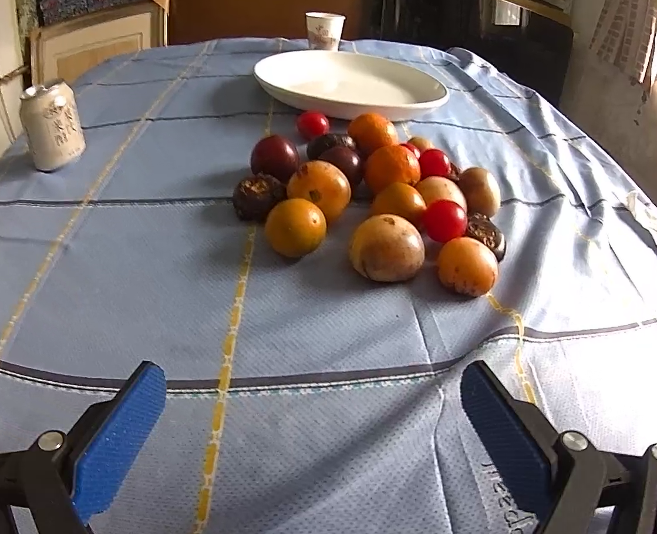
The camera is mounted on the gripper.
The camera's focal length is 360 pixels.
| farther object (the paper cup @ <324, 31> | the spot at pixel <305, 348>) | the paper cup @ <324, 31> |
| sensor-to-drink can @ <51, 126> distance | 26.4 cm |
| depth reading for the spot at pixel <101, 427> | 6.8 cm |
| the spot at pixel <276, 0> distance from viewpoint | 114.2 cm |
